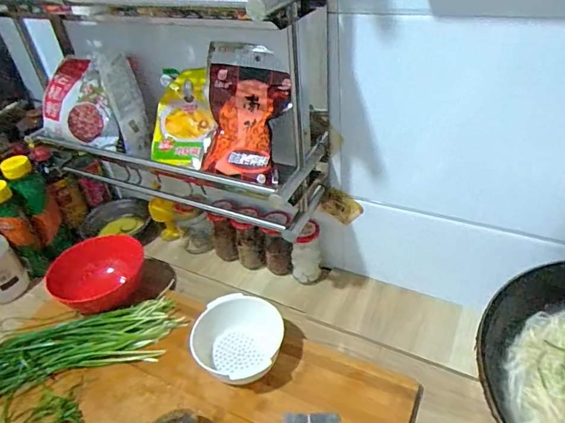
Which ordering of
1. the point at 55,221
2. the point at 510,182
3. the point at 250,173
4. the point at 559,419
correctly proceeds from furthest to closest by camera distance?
the point at 55,221, the point at 510,182, the point at 250,173, the point at 559,419

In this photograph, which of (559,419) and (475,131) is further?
(475,131)

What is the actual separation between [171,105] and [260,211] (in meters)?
0.251

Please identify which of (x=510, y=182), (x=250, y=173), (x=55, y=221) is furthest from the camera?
(x=55, y=221)

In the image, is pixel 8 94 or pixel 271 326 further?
pixel 8 94

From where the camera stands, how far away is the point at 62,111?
31.37 inches

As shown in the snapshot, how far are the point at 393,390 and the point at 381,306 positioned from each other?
175mm

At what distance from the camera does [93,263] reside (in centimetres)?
83.7

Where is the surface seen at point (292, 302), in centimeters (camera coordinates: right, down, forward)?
(1.9, 16.9, 80.9)

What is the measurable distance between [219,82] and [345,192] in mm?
278

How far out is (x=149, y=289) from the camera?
2.912 feet

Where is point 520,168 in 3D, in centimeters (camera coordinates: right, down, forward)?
(45.9, -8.3, 83.8)

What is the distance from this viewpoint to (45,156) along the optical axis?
0.917 m

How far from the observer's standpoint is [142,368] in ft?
2.356

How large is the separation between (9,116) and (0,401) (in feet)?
2.105

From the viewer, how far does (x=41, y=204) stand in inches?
37.68

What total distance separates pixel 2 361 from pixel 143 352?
0.797 ft

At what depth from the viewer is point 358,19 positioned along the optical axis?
57.5cm

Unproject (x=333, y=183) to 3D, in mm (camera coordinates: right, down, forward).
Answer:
(88, -48, 754)

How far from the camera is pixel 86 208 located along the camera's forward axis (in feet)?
3.411

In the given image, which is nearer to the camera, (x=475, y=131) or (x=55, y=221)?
(x=475, y=131)

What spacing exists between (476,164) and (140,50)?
65.4 cm

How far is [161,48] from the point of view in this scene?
76.3 centimetres
